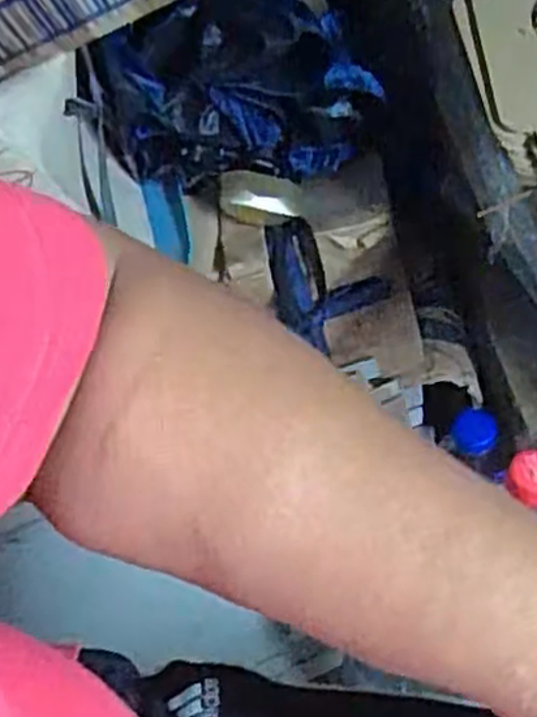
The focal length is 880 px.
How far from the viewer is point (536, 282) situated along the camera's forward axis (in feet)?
1.383

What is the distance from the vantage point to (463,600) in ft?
0.732

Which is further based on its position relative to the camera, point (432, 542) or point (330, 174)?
point (330, 174)

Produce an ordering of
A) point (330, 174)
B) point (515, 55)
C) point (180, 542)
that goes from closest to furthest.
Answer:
point (180, 542), point (515, 55), point (330, 174)

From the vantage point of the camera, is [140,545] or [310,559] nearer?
[310,559]

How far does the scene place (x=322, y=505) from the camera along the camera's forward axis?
0.238m

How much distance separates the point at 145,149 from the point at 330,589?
1.289ft

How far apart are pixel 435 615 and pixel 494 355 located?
1.471 feet

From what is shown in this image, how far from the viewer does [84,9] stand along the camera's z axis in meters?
0.434

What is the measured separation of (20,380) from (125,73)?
12.27 inches

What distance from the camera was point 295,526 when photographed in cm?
23.8

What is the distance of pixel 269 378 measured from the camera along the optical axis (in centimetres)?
25.6

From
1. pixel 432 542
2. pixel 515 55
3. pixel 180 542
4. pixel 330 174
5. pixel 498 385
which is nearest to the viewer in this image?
pixel 432 542

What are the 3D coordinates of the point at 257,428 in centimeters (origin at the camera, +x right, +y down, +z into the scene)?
(-0.3, 1.9, 24.7)

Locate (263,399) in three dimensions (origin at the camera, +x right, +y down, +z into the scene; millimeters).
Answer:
(-1, 11, 252)

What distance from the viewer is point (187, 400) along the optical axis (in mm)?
254

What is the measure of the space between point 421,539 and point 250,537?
0.047 metres

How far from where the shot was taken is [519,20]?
47.5 centimetres

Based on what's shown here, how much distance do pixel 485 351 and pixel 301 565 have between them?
445 millimetres

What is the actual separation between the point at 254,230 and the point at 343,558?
0.341 meters

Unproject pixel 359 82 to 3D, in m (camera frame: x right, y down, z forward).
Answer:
(0.054, -0.164, 0.516)

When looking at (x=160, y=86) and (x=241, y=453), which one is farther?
(x=160, y=86)

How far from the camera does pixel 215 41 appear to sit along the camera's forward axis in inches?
19.87
